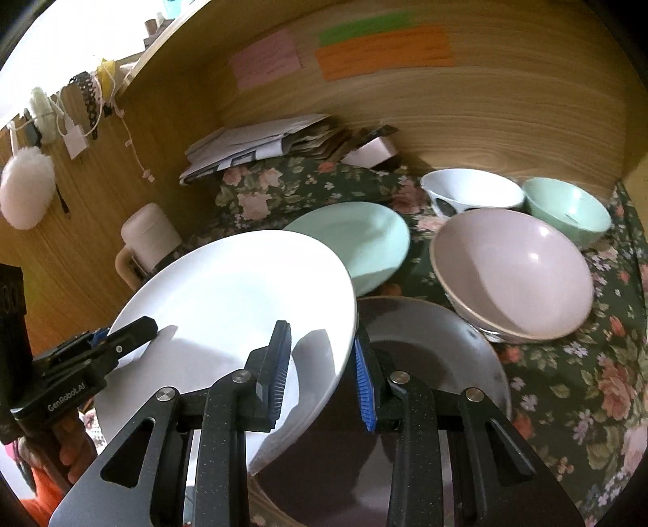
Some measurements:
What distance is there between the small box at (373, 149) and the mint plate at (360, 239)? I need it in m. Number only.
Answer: 0.130
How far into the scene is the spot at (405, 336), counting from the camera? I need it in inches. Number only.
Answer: 7.6
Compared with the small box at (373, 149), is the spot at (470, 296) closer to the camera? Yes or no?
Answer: Yes.
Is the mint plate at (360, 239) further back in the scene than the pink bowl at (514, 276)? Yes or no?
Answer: Yes.
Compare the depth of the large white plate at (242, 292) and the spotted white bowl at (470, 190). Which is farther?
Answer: spotted white bowl
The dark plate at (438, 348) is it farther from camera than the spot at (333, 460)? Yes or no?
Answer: Yes.
